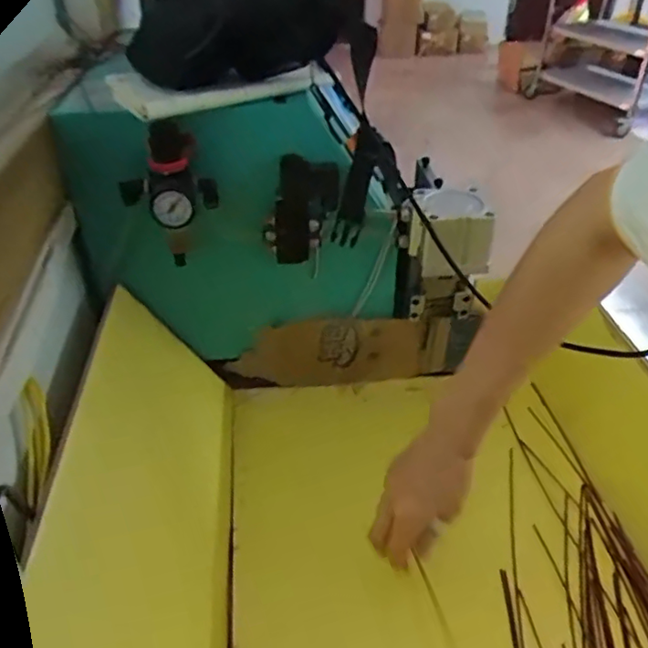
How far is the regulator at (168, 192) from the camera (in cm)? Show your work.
Opposite edges: (157, 120), (183, 265)
Real size ≈ 14.0 cm
Size in the image = sqrt((183 - 157)^2 + (265 - 120)^2) = 147 px
Focal length ≈ 590 px
Distance from the camera = focal length * real size / size in the image = 590 * 14.0 / 147 = 56.2 cm
